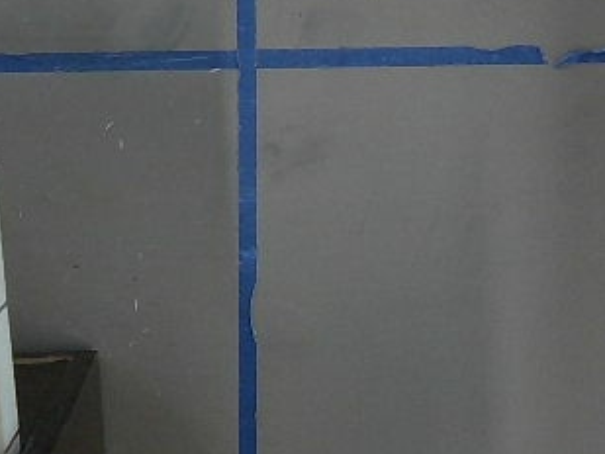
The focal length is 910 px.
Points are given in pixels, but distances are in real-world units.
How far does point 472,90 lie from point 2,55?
0.244 metres

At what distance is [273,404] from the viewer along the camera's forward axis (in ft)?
1.637

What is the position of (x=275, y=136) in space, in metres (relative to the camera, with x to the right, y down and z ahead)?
(-0.014, -0.048, 0.474)

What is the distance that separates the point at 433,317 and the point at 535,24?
0.162m

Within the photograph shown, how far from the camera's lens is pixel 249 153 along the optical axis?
0.474 meters

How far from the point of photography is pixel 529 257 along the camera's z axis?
0.497 m

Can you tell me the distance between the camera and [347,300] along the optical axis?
0.493 m

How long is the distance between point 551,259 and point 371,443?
5.42 inches

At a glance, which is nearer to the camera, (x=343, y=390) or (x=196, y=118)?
(x=196, y=118)

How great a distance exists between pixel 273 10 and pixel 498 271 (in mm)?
182

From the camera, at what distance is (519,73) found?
479 mm

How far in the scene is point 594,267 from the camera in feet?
1.643

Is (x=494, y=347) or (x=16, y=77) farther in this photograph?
(x=494, y=347)

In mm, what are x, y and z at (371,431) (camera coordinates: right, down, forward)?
(36, 110, 506)

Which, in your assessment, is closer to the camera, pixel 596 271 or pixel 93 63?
pixel 93 63

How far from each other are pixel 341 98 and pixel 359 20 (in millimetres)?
41

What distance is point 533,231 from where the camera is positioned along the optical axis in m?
0.495

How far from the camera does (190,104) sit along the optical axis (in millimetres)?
467

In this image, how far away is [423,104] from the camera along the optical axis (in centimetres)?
47.8

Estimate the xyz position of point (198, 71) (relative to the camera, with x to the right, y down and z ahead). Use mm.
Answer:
(-53, -81, 464)

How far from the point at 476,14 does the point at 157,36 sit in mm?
164
